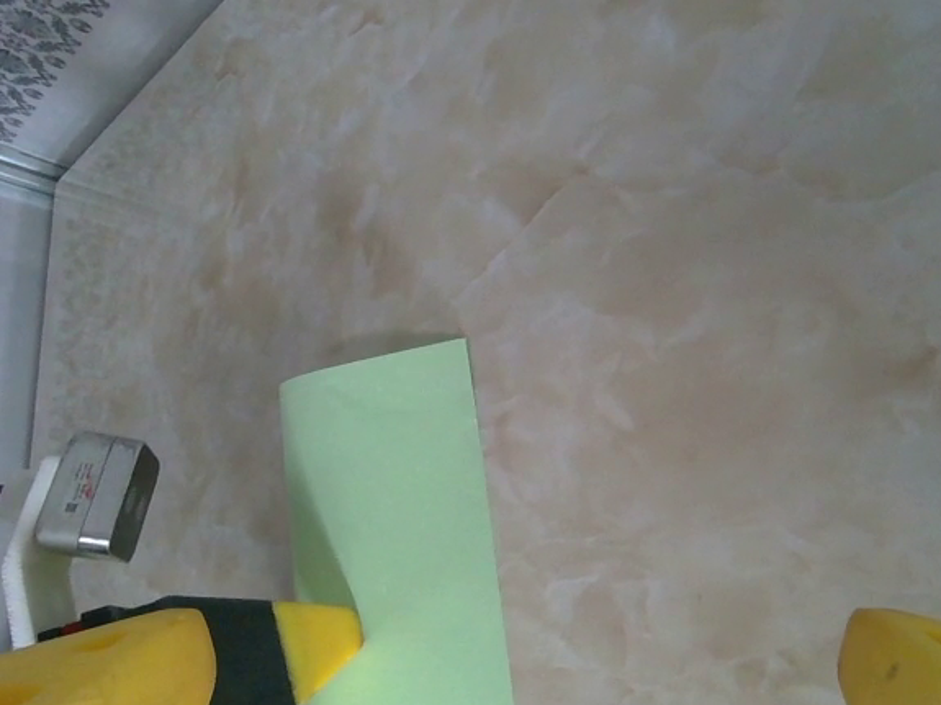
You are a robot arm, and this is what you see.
end effector tip to the green paper at (383,458) distance (centimeters): 20
